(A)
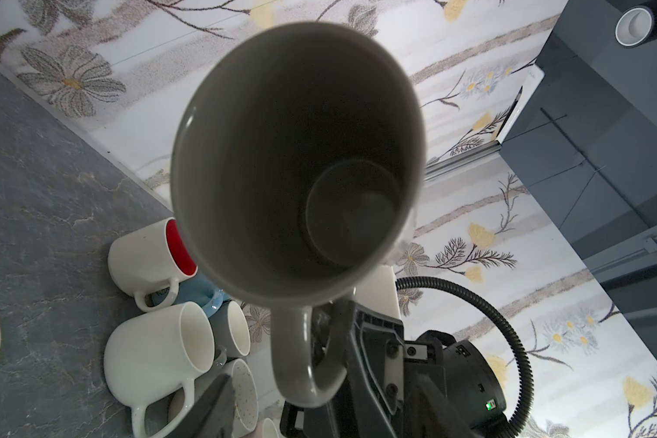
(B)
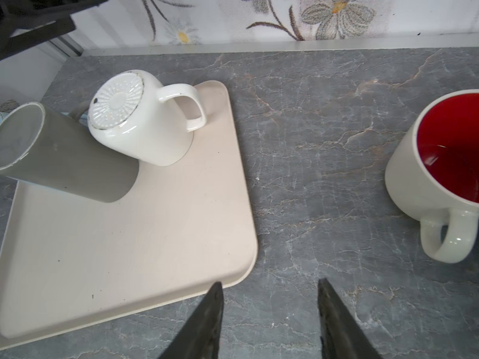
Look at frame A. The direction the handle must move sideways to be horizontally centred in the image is right.
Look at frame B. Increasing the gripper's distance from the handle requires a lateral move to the left.
